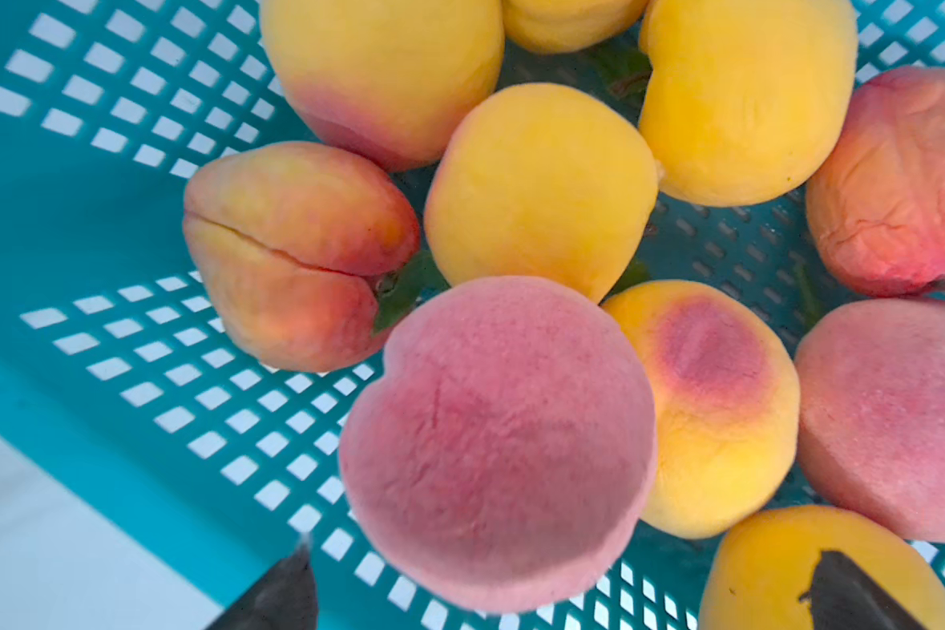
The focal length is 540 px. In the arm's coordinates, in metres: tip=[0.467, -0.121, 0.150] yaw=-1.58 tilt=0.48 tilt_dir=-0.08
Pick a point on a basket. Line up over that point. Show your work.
Basket: at (62, 70)
Where the gripper would land: (550, 556)
Error right in the image ≈ -0.132 m
Error up in the image ≈ 0.103 m
Image right, in the arm's axes = (cos(yaw), sin(yaw)) = (cos(-1.58), sin(-1.58)) = (-0.009, -1.000)
Image up, in the arm's axes = (-sin(yaw), cos(yaw)) = (1.000, -0.009)
Move = error right · image right + error up · image up = -0.132 · (-0.009, -1.000) + 0.103 · (1.000, -0.009) = (0.104, 0.131) m
Target = tip + move = (0.467, -0.121) + (0.104, 0.131) = (0.571, 0.010) m
Length of the move = √(0.104² + 0.131²) = 0.167 m
Lined up to begin with (within 0.02 m)? 0.167 ≥ 0.02, so no
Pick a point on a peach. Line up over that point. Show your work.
Peach: at (934, 194)
Where the gripper would land: (550, 556)
Error right in the image ≈ 0.117 m
Error up in the image ≈ 0.072 m
Image right, in the arm's axes = (cos(yaw), sin(yaw)) = (cos(-1.58), sin(-1.58)) = (-0.009, -1.000)
Image up, in the arm's axes = (-sin(yaw), cos(yaw)) = (1.000, -0.009)
Move = error right · image right + error up · image up = 0.117 · (-0.009, -1.000) + 0.072 · (1.000, -0.009) = (0.071, -0.118) m
Target = tip + move = (0.467, -0.121) + (0.071, -0.118) = (0.538, -0.239) m
Length of the move = √(0.071² + (-0.118)²) = 0.138 m
Lined up to begin with (within 0.02 m)? 0.138 ≥ 0.02, so no
